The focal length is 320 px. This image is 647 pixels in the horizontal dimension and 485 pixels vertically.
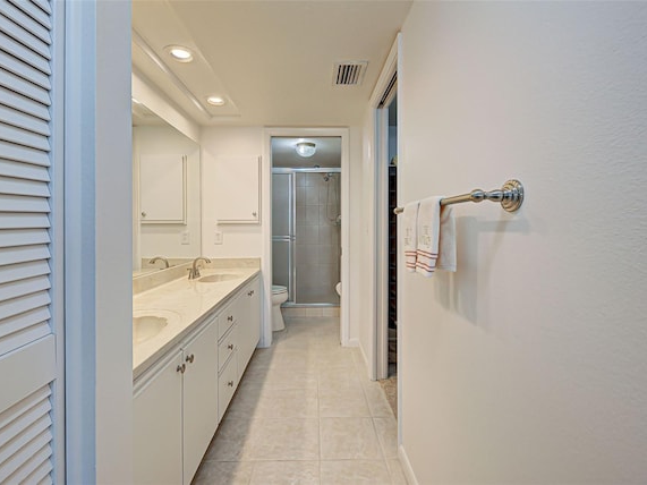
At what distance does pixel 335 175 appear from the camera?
15.4 ft

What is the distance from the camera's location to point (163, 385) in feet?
3.64

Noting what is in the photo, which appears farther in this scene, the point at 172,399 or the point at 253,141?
the point at 253,141

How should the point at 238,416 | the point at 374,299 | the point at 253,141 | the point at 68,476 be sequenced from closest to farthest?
1. the point at 68,476
2. the point at 238,416
3. the point at 374,299
4. the point at 253,141

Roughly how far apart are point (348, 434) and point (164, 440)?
111 cm

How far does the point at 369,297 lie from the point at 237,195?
1.64 metres

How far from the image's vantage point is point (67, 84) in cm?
56

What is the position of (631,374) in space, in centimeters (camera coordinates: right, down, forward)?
(44, 19, 46)

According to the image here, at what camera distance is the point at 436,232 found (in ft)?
3.20

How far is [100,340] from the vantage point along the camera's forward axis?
596 millimetres

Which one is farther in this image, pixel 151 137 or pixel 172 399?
pixel 151 137

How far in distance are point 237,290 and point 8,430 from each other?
1793 millimetres

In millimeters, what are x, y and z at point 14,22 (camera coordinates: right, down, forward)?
(-466, -332, 479)

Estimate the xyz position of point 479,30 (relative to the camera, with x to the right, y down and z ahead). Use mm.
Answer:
(429, -583, 876)

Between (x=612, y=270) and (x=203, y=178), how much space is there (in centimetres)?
325

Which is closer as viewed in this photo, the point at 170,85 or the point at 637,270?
the point at 637,270

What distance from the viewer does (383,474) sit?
1.57m

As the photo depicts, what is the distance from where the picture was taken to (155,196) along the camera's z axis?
7.90 ft

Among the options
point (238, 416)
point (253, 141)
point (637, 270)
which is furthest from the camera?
point (253, 141)

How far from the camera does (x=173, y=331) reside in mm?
1219

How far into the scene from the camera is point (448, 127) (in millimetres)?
1087

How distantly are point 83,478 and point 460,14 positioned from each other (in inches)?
58.6

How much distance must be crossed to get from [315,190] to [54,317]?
4.27m
